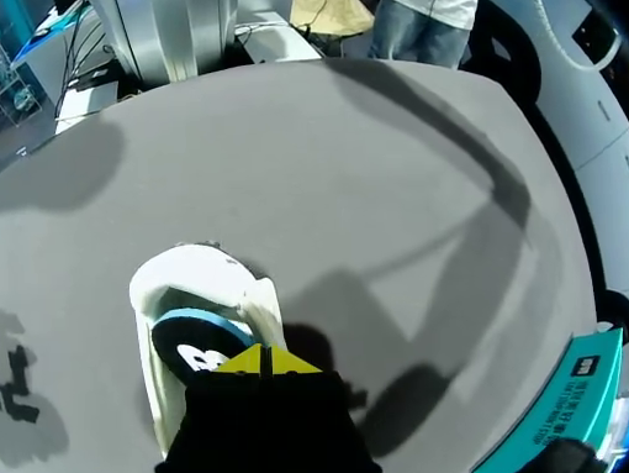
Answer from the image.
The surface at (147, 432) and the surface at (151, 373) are 12 cm apart.
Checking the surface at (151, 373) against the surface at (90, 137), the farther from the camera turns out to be the surface at (90, 137).
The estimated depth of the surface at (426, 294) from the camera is 24 cm.
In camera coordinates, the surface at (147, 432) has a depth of 14 cm.
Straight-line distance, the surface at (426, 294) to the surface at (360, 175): 14 cm.
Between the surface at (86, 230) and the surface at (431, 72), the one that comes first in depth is the surface at (86, 230).
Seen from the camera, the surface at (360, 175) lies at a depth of 27 cm.
